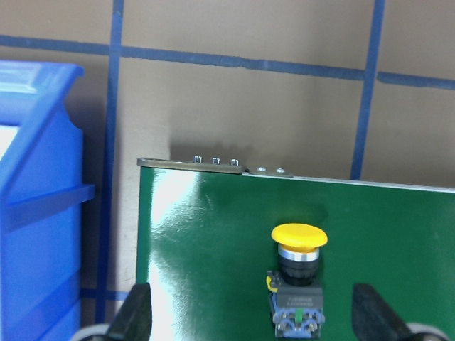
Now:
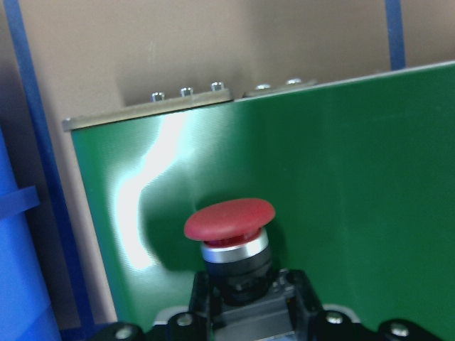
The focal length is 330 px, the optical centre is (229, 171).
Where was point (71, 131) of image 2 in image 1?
[141, 166]
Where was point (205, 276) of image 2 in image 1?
on the gripper
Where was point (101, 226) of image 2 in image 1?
[142, 228]
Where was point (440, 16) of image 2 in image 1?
[393, 143]
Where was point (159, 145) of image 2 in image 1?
[191, 189]
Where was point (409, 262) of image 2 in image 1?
[324, 299]
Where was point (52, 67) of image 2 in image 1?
[129, 110]
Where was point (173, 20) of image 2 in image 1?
[217, 101]
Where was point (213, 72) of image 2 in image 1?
[234, 141]
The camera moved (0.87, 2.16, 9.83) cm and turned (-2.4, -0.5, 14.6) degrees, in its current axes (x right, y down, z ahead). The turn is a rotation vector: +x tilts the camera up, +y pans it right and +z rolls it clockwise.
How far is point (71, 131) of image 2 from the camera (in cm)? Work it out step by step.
Match in image 1: (141, 166)
Lens distortion: small
With the camera's turn undone = (141, 166) rotated by (2.4, 0.5, -14.6) degrees = (144, 174)
Shift in x = 144 - 71 = 73 px
Pixels from centre = 144 - 229 = -85 px
Depth = (focal length * move right - pixels from centre * move ahead) / shift = (330 * 0.87 - (-85) * 9.83) / 73 = (287.1 - (-835.55)) / 73 = 1122.65 / 73 = 15.4 cm
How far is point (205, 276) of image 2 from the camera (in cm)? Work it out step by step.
Match in image 1: it moves with the camera, so can't triangulate
Estimated depth: about 14.8 cm
